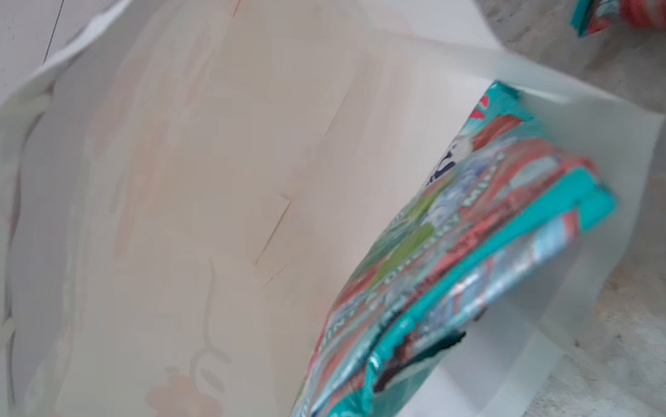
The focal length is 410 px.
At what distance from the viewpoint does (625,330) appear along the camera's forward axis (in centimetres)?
19.9

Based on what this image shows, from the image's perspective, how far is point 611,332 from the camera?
20.2 centimetres

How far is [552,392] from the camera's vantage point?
0.695 feet

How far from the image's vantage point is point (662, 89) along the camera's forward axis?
213 mm

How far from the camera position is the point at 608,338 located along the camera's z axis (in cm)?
20.3

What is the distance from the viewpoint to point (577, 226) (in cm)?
7.6

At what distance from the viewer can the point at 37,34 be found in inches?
21.15

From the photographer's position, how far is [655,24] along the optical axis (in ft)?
0.68
